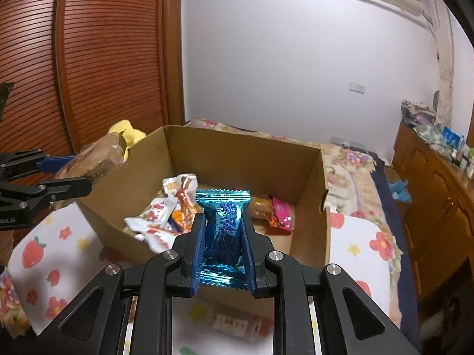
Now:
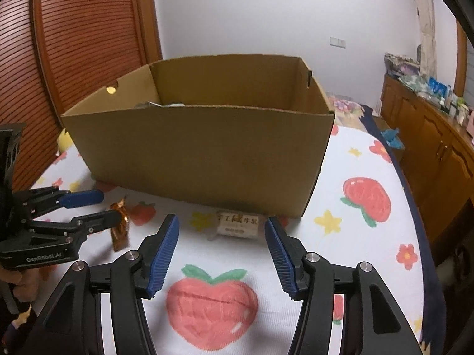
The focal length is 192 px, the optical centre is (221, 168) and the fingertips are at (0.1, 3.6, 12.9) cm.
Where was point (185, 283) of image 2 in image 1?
out of view
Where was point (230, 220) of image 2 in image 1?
[224, 322]
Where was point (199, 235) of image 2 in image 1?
[196, 326]
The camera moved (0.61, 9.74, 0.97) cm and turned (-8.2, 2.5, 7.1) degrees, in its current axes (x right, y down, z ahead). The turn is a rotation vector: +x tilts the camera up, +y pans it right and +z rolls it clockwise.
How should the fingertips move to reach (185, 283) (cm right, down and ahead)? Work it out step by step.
Same point in image 1: out of view, so can't triangulate
Depth by eye ≈ 14.9 cm
Right of the camera ≈ -3.2 cm
Down from the camera ≈ 10.4 cm
From the fingertips = (right, down, depth) − fingertips = (-3.2, 10.4, 14.9) − (0.1, 3.6, 12.9) = (-3.3, 6.8, 2.0) cm
Between the fingers? no
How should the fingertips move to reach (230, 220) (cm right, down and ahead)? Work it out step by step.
Same point in image 1: (224, 322)
Lens distortion: too large to triangulate
Depth by eye ≈ 18.0 cm
Right of the camera = (x − centre x) × depth ÷ focal length = (230 − 221) × 18.0 ÷ 192 = 0.8 cm
Down from the camera = (y − centre y) × depth ÷ focal length = (220 − 168) × 18.0 ÷ 192 = 4.9 cm
From the fingertips = (right, down, depth) − fingertips = (0.8, 4.9, 18.0) − (0.1, 3.6, 12.9) = (0.7, 1.3, 5.1) cm
Between the fingers? no
